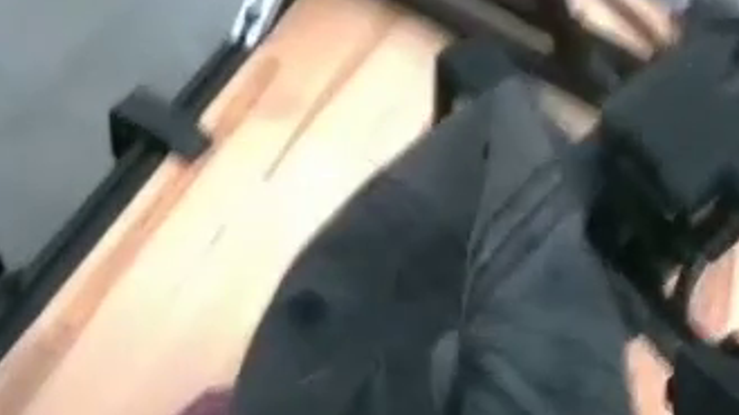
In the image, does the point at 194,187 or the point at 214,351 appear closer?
the point at 214,351

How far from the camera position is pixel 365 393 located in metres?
0.090

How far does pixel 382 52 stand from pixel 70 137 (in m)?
1.018

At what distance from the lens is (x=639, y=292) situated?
24.2cm

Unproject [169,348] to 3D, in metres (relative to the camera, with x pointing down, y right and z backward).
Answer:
(0.077, -0.106, -0.406)

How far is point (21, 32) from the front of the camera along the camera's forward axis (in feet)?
4.981

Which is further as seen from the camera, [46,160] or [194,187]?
[46,160]

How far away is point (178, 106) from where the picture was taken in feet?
1.607

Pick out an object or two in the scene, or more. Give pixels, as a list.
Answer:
- grey hat [459,375]

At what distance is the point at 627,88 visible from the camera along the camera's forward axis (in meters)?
0.221

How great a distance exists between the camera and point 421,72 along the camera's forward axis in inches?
22.00

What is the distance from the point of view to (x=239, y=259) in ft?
1.457

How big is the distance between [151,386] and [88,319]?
0.050 m

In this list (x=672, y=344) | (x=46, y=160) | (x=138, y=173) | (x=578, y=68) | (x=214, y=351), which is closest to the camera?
(x=672, y=344)

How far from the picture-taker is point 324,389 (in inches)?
3.42

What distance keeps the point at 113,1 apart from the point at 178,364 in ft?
4.528

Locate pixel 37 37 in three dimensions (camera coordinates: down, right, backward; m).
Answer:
(-0.330, -0.639, -1.520)

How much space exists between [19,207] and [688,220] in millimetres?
1298
